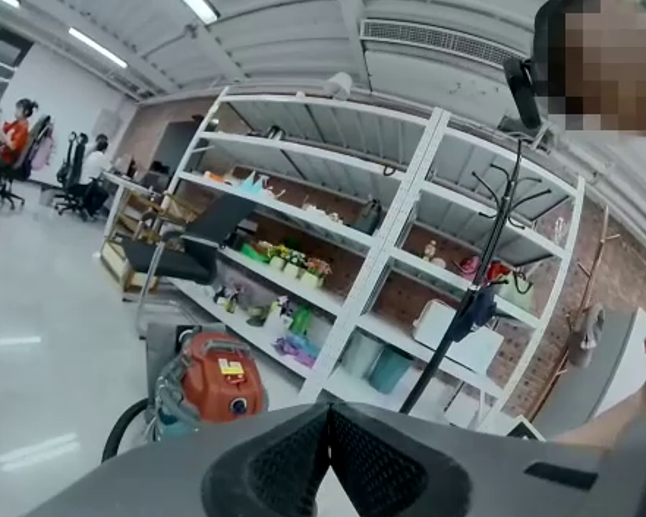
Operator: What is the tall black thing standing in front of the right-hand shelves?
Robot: A coat stand
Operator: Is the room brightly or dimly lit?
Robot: Brightly lit
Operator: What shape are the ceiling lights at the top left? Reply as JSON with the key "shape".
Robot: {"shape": "long and straight"}
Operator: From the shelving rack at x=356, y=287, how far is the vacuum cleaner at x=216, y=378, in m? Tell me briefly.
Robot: Straight line: 0.88 m.
